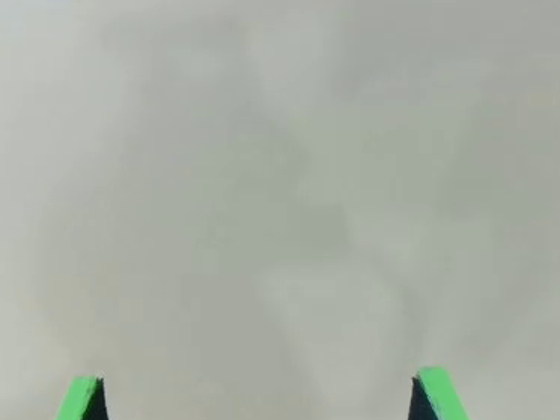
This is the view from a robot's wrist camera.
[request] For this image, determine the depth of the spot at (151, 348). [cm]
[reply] 28.5
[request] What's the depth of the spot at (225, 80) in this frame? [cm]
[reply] 30.1
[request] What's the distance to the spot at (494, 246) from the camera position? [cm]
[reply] 29.1
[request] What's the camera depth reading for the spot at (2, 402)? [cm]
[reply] 28.1
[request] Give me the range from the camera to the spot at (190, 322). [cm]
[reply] 28.7
